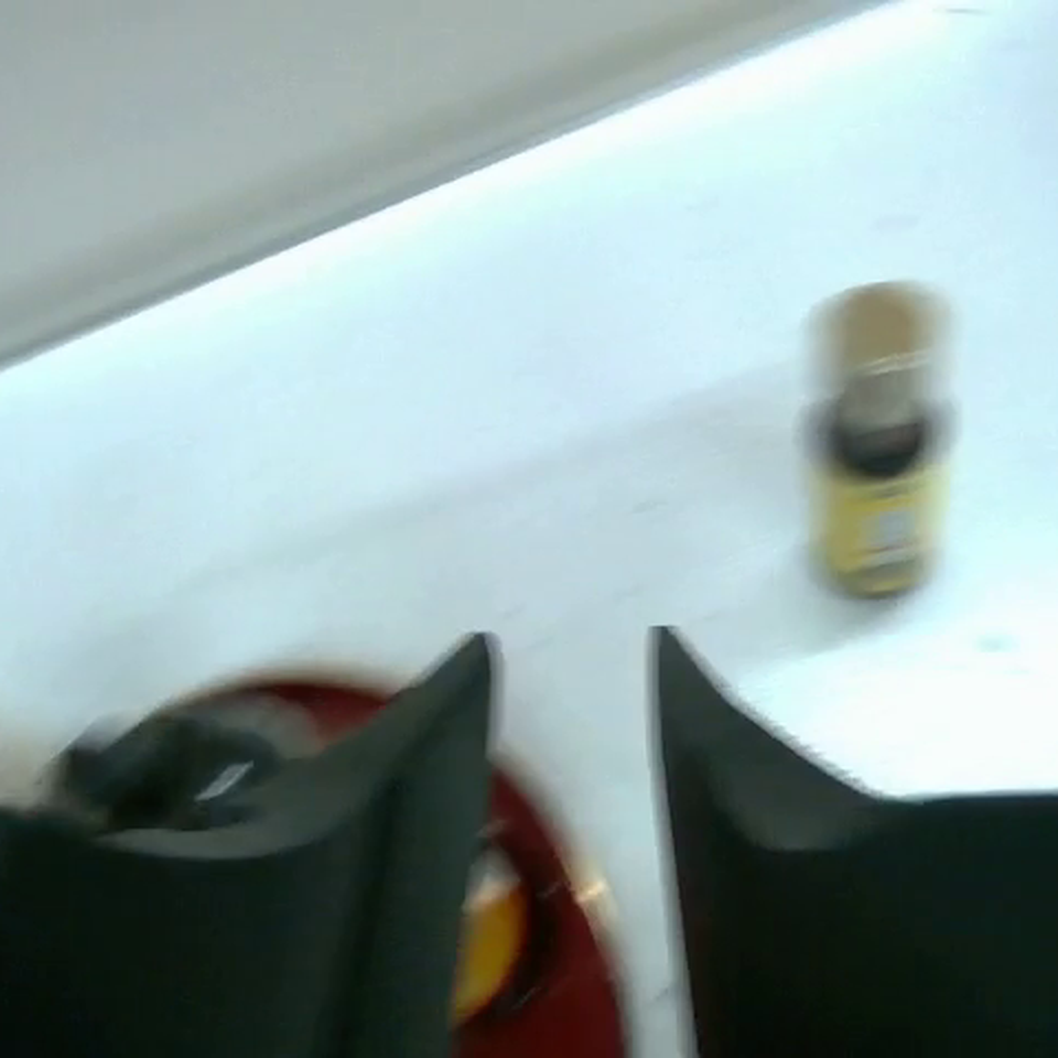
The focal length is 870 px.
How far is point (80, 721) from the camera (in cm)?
42.2
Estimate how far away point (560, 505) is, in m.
0.395
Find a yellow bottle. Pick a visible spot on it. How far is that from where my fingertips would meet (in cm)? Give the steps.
Where the fingertips would meet: pixel (572, 649), depth ≈ 14.9 cm
Yellow bottle: pixel (878, 430), depth ≈ 23.9 cm
Forward = object depth − fingertip depth = 23.9 − 14.9 = 9.0 cm
Right of the fingertips ≈ 8.1 cm
Down from the fingertips ≈ -4.8 cm
Total distance = √(forward² + right² + down²) = √(9.0² + 8.1² + (-4.8)²) = 13.0 cm
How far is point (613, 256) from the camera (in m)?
0.444
